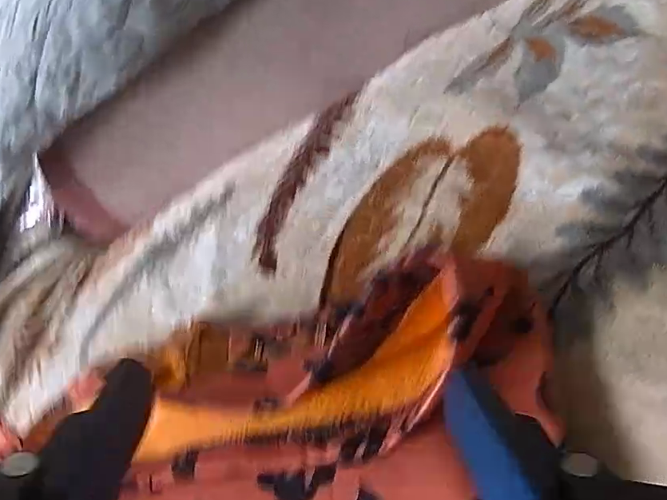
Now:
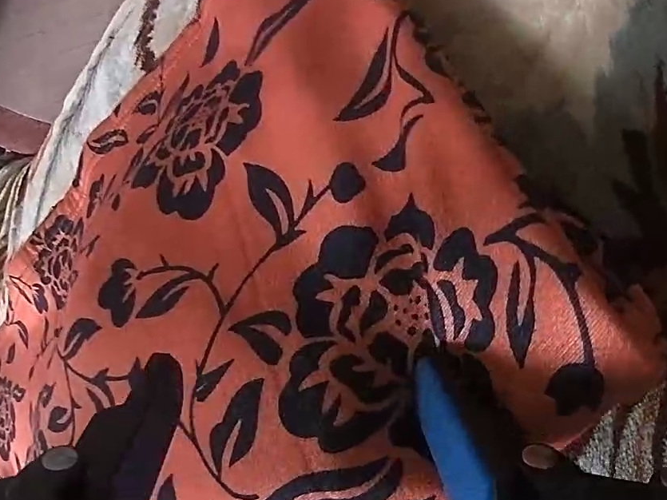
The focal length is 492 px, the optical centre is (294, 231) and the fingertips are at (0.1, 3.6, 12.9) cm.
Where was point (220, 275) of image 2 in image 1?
out of view
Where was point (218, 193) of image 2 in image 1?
[321, 496]
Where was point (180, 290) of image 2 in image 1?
out of view
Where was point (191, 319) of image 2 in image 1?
out of view
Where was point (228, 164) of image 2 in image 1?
[340, 475]
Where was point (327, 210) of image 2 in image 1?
out of view
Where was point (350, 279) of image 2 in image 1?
out of view
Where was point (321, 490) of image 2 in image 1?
out of view
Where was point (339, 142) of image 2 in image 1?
out of view
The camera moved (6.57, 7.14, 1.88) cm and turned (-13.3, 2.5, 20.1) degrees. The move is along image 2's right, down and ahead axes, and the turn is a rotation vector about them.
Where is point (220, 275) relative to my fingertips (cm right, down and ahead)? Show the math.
Same point in image 1: out of view, so can't triangulate
Depth: about 16.1 cm
Right of the camera = (x - centre x) * depth / focal length = (220 - 294) * 16.1 / 492 = -2.4 cm
Down from the camera = (y - centre y) * depth / focal length = (275 - 231) * 16.1 / 492 = 1.4 cm
From the fingertips = (right, down, depth) - fingertips = (-2.4, 1.4, 16.1) - (0.1, 3.6, 12.9) = (-2.5, -2.2, 3.2) cm
Between the fingers? no
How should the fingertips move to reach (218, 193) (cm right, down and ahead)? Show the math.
Same point in image 1: (321, 496)
Lens distortion: too large to triangulate
Depth: about 17.3 cm
Right of the camera = (x - centre x) * depth / focal length = (218 - 294) * 17.3 / 492 = -2.7 cm
Down from the camera = (y - centre y) * depth / focal length = (193 - 231) * 17.3 / 492 = -1.3 cm
From the fingertips = (right, down, depth) - fingertips = (-2.7, -1.3, 17.3) - (0.1, 3.6, 12.9) = (-2.8, -4.9, 4.4) cm
Between the fingers? no
